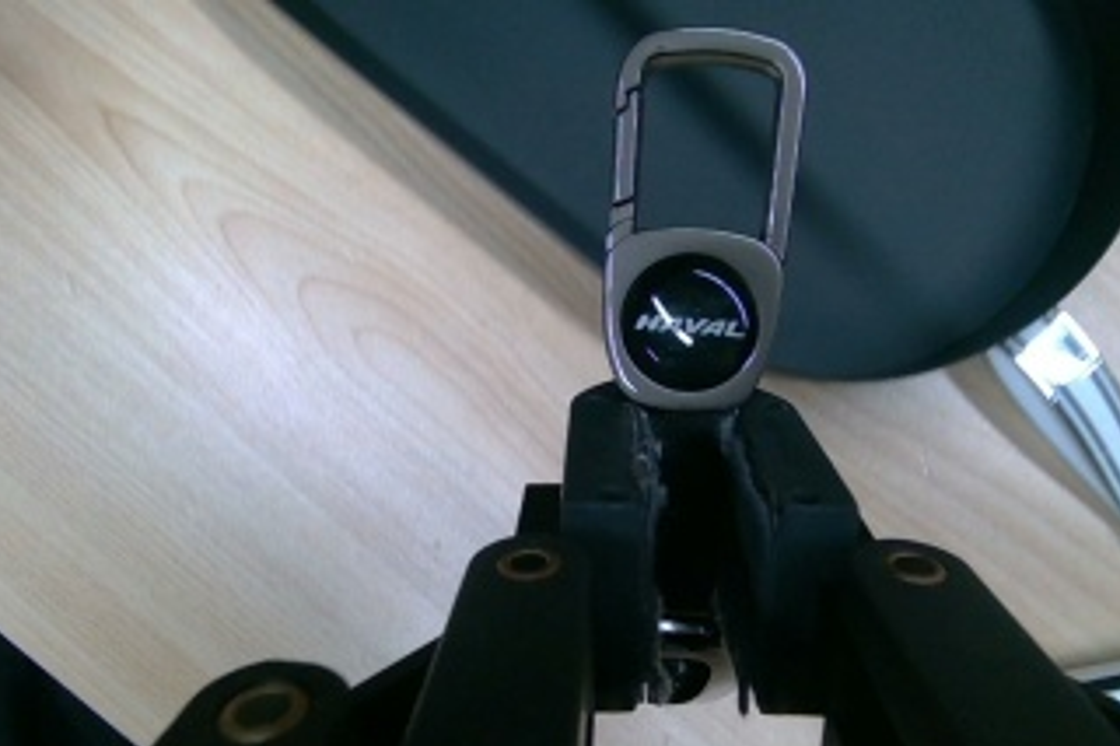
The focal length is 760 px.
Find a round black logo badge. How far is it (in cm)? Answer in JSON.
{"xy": [691, 306], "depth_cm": 9.0}
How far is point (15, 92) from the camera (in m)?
0.219
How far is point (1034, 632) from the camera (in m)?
0.220
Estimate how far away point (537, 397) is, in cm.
22.1
